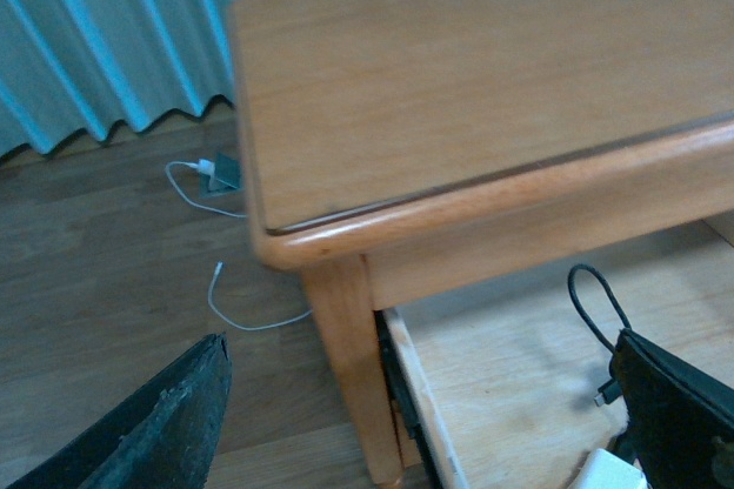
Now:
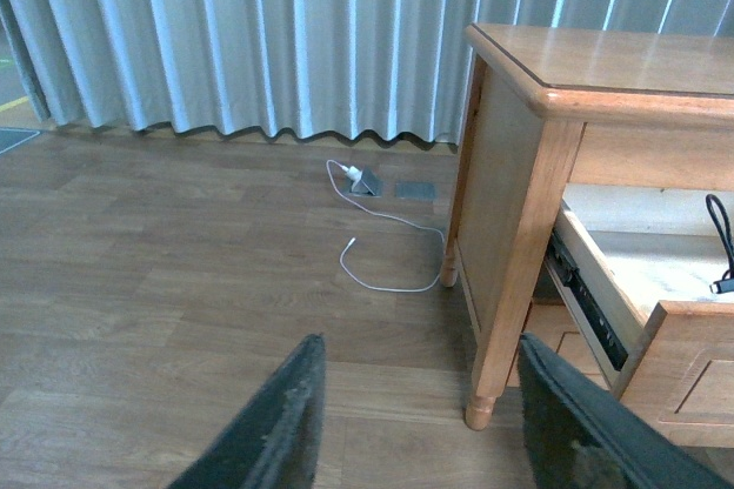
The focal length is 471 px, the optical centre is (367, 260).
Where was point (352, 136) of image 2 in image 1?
[197, 112]
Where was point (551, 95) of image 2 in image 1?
[280, 250]
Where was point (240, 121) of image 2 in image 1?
[57, 129]
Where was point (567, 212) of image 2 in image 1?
[394, 324]
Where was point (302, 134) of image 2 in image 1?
[138, 125]
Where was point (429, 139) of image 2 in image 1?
hidden
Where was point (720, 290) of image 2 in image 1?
[607, 401]
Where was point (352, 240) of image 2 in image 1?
[219, 265]
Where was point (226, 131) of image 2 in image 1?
[43, 148]
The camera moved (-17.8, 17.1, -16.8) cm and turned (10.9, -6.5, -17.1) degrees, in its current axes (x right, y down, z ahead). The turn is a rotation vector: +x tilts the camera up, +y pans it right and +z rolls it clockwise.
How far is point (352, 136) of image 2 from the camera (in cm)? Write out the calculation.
In image 1: (197, 112)
Lens distortion: small
Without the rotation = (197, 112) rotated by (-10.9, 6.5, 17.1) degrees = (295, 176)
Shift in x = 295 - 352 = -57 px
Pixels from centre = 295 - 367 = -72 px
Depth = (focal length * move right - pixels from centre * move ahead) / shift = (471 * (-17.8) - (-72) * (-16.8)) / (-57) = (-8383.8 - 1209.6) / (-57) = -9593.4 / (-57) = 168.3 cm
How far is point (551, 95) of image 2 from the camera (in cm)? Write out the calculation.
In image 1: (280, 250)
Lens distortion: small
Without the rotation = (280, 250) rotated by (-10.9, 6.5, 17.1) degrees = (327, 321)
Shift in y = 321 - 95 = 226 px
Pixels from centre = 321 - 260 = 61 px
Depth = (focal length * move down - pixels from centre * move ahead) / shift = (471 * 17.1 - 61 * (-16.8)) / 226 = (8054.1 - (-1024.8)) / 226 = 9078.9 / 226 = 40.2 cm
